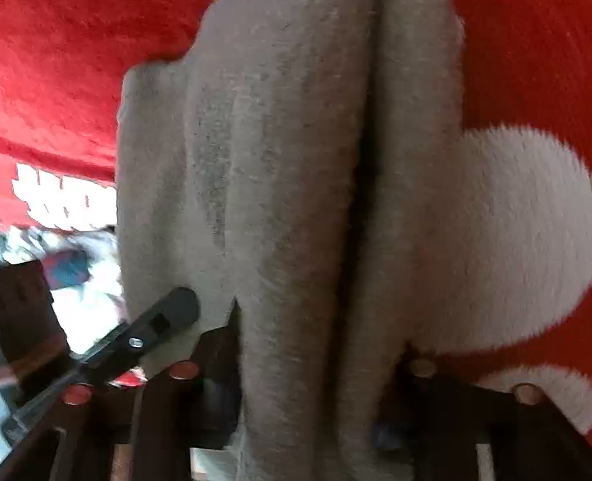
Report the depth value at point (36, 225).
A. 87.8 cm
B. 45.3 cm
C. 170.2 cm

A. 87.8 cm

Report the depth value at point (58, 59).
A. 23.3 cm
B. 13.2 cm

A. 23.3 cm

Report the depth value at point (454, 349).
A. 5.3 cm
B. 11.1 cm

B. 11.1 cm

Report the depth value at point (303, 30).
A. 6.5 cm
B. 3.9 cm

A. 6.5 cm

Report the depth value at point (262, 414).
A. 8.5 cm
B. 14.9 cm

A. 8.5 cm

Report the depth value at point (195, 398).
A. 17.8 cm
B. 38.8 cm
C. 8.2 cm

C. 8.2 cm

